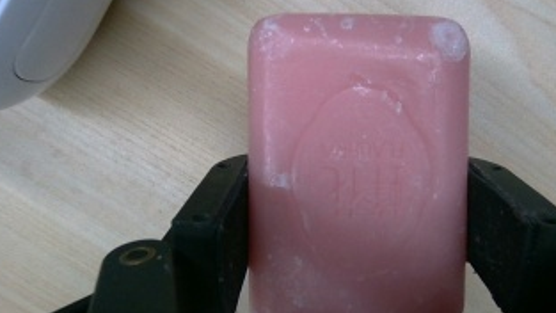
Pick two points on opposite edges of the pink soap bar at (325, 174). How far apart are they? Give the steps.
Actual span ~ 4.7 cm
Endpoints: (249, 174), (466, 174)
Span in pixels = 466 - 249 = 217 px
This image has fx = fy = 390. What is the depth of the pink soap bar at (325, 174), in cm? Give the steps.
Depth = focal length * actual span / span in pixels = 390 * 4.7 / 217 = 8.4 cm
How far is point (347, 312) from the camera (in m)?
0.084
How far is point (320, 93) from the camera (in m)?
0.081
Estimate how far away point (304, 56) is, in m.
0.080
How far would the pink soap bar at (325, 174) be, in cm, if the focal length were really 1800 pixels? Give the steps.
Depth = focal length * actual span / span in pixels = 1800 * 4.7 / 217 = 39.0 cm
